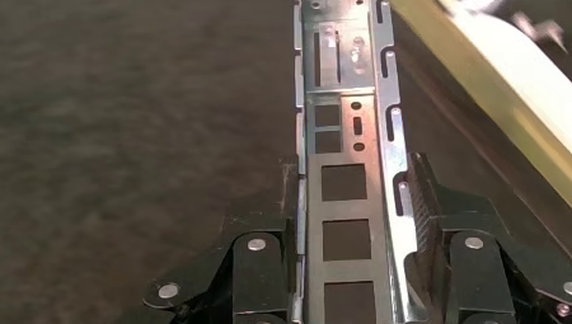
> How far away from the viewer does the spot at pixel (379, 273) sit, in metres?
0.150 m, roughly.
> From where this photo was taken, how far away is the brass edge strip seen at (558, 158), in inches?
14.5 in.
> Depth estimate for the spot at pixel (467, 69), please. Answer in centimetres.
About 38.8 cm from the camera.
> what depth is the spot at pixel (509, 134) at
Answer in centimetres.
The spot at pixel (509, 134) sits about 36.9 cm away.
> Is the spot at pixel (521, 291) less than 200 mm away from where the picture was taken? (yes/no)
yes
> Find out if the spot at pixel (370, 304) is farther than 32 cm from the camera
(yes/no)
no
